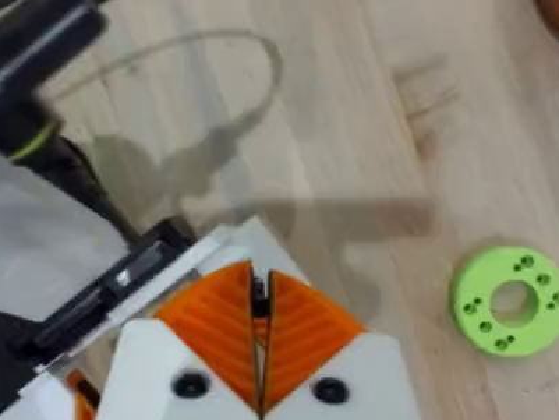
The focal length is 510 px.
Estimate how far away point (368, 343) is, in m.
0.164
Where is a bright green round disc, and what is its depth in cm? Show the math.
Position in the image: (513, 334)
Edges: (512, 247), (512, 356)
Size in the image = 356 - 247 = 109 px
Actual size ≈ 8.7 cm
Depth = focal length × actual size / size in the image = 510 × 8.7 / 109 = 40.7 cm
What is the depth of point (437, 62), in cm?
40.9
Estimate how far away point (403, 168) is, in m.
0.417
